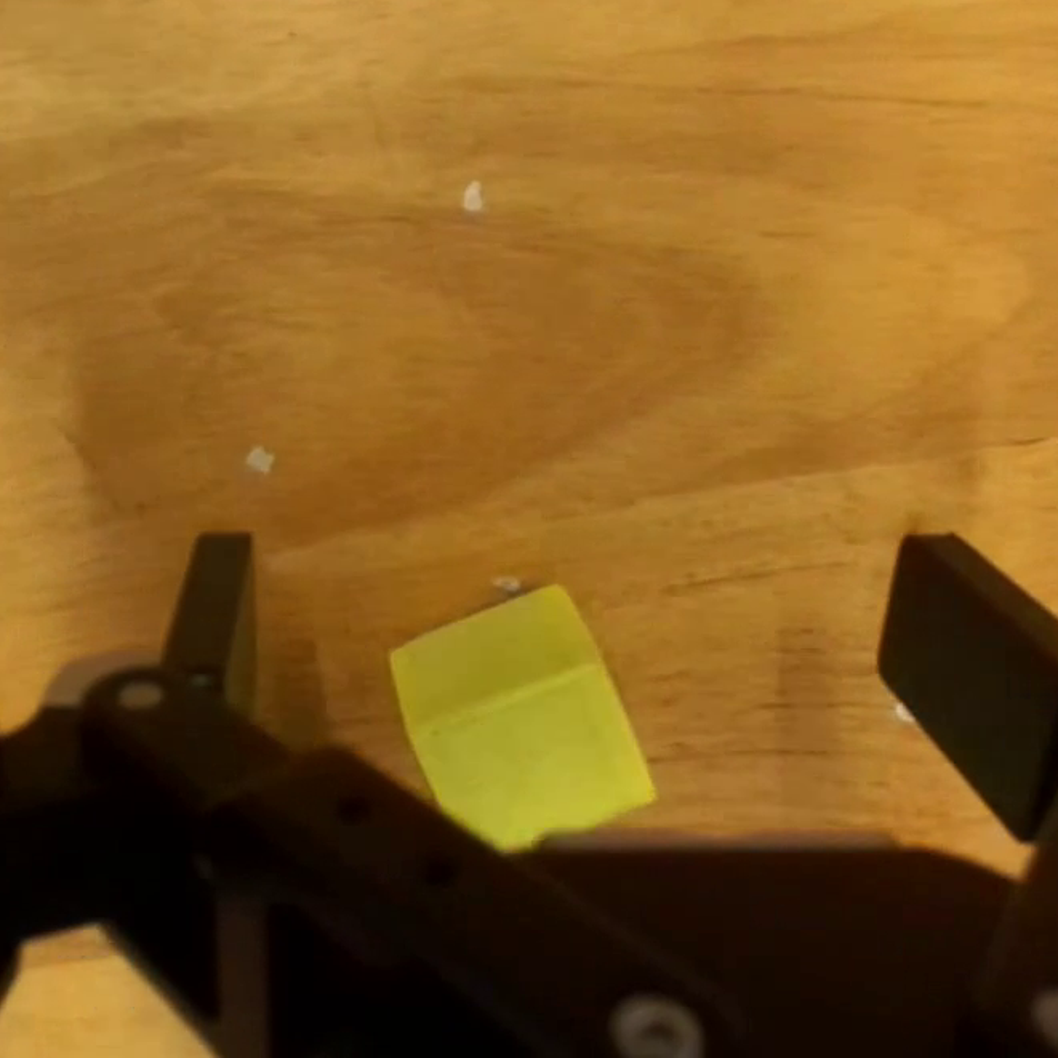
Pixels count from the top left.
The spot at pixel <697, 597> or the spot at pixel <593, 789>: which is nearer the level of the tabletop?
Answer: The spot at pixel <697, 597> is lower.
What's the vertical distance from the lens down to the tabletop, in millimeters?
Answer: It's 205 millimeters up.
